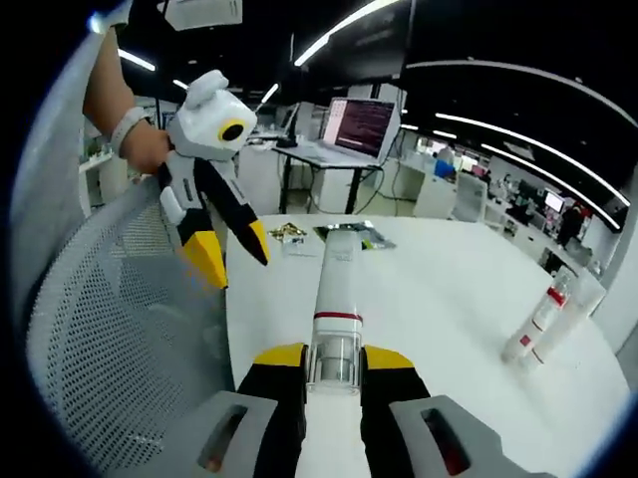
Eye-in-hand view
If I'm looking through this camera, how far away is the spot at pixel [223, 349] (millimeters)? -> approx. 186 millimeters
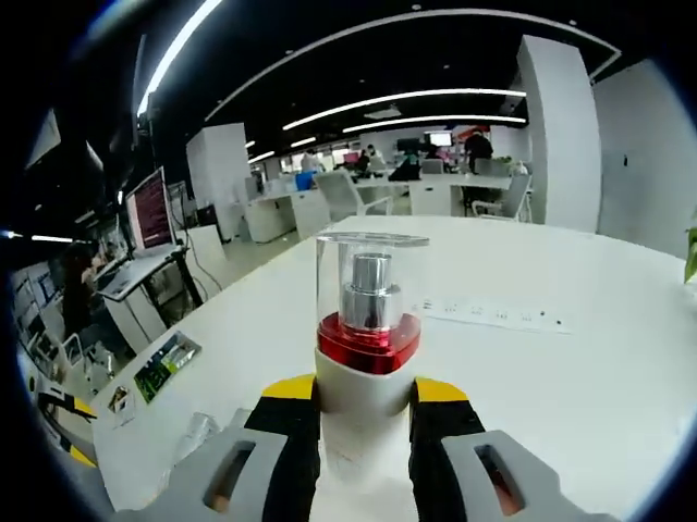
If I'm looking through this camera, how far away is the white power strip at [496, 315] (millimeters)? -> approx. 310 millimeters
